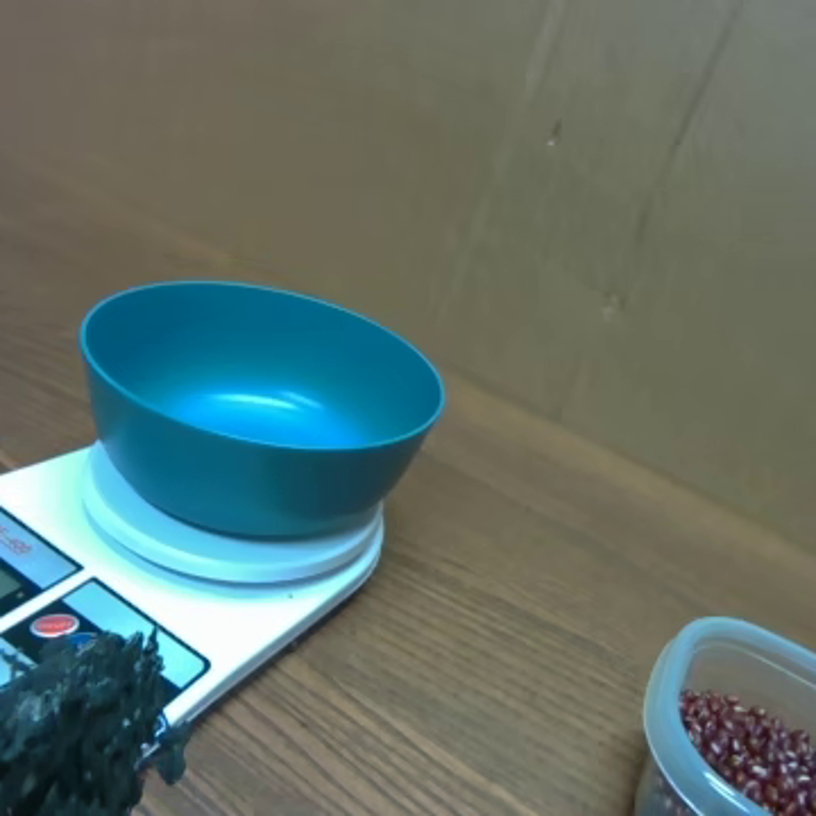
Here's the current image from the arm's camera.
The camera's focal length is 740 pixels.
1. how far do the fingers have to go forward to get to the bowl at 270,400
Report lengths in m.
0.311 m
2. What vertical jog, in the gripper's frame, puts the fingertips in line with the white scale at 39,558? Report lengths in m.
0.111 m down
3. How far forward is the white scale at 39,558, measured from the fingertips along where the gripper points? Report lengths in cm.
17.4 cm
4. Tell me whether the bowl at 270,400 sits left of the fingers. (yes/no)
Yes
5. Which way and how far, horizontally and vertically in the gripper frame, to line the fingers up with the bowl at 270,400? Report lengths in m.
0.145 m left, 0.101 m down
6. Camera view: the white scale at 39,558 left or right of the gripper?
Left
